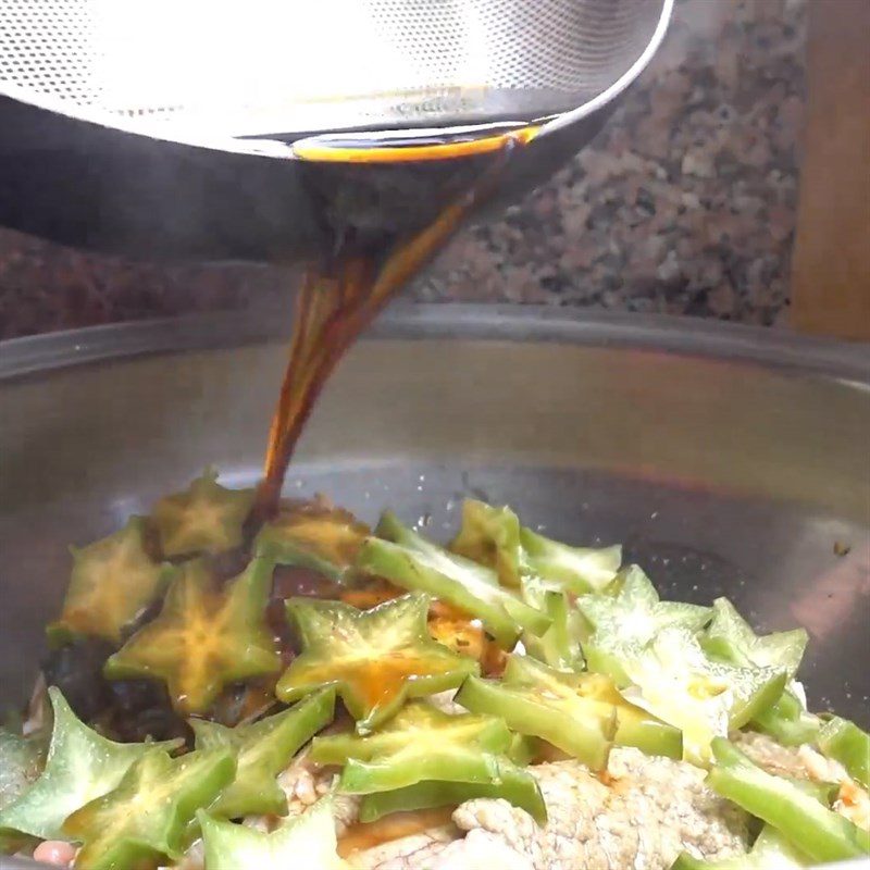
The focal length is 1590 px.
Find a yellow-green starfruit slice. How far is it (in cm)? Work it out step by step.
Pixel: (203, 637)
Edge pixels: (110, 679), (271, 581)
Apparent span = sqrt((271 - 110)^2 + (679 - 581)^2) = 188 px
Physical span ≈ 6.0 cm
Distance from the camera = focal length * physical span / apparent span = 1590 * 6.0 / 188 = 50.7 cm
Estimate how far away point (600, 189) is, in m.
0.639
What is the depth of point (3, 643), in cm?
55.6
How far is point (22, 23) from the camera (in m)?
0.526
